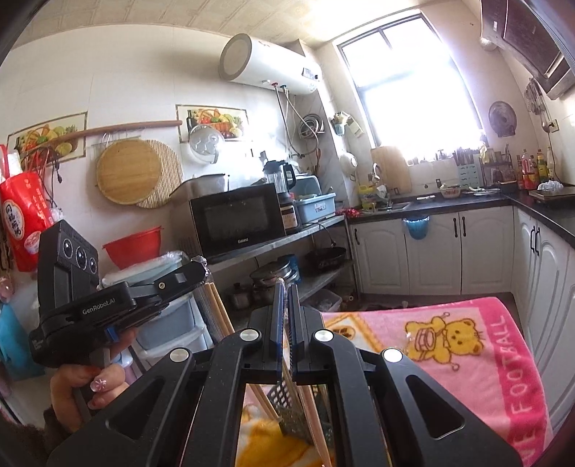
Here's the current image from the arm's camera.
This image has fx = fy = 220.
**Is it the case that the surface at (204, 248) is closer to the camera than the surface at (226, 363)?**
No

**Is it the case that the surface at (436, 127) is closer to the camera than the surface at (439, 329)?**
No

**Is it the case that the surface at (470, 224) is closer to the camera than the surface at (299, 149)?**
Yes

